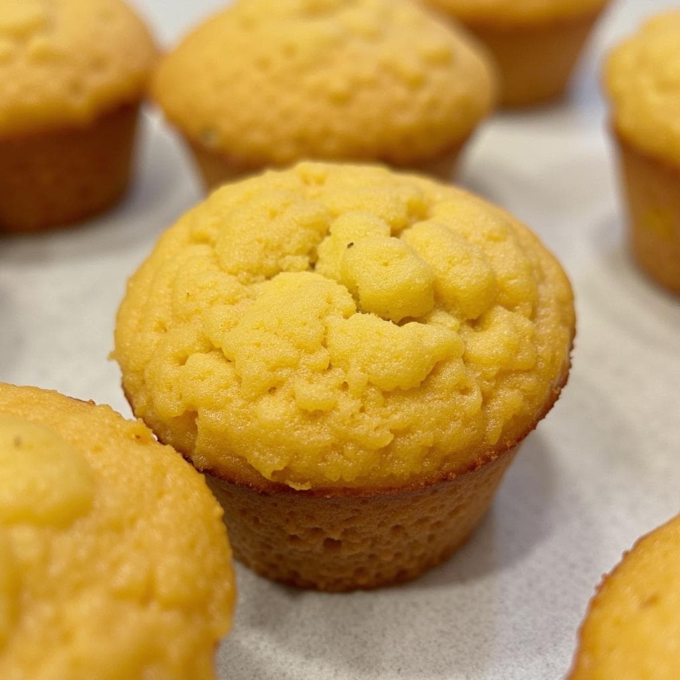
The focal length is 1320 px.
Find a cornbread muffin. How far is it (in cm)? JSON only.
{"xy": [345, 363], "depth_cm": 20.7}
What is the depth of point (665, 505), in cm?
24.9
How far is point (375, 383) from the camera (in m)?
0.206
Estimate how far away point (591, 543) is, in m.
0.242
